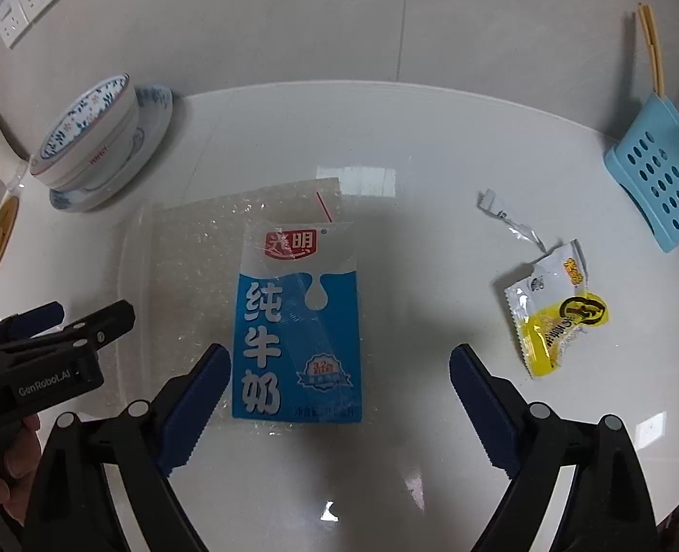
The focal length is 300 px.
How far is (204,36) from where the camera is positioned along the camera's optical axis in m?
0.215

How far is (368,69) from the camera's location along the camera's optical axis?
0.267 metres

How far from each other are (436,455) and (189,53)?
44.0 cm

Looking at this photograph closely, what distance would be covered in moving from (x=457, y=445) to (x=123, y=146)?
1.280 ft

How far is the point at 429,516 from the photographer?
14.0 cm

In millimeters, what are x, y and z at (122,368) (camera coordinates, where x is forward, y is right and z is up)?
(181, -172, -74)

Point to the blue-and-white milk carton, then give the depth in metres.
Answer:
(300, 321), 0.144 metres

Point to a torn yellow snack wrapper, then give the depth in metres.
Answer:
(557,312), 0.177 metres

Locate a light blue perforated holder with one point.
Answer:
(667,182)

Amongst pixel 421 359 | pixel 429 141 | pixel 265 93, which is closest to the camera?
pixel 421 359

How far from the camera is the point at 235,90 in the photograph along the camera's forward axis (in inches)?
11.47

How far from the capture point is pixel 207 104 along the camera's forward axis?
0.938 feet

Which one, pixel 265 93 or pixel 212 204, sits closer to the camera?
pixel 212 204

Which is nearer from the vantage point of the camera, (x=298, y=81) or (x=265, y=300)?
(x=265, y=300)

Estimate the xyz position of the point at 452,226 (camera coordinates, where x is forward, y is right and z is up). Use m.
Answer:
(0.213, 0.086, 0.038)

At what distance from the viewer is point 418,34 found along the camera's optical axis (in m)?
0.215

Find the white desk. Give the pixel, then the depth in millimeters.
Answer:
(432, 158), 238 millimeters

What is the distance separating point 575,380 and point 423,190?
0.651ft

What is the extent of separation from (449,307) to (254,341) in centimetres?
12.7

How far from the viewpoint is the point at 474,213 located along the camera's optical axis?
21.7 cm

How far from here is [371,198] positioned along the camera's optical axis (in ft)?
0.735
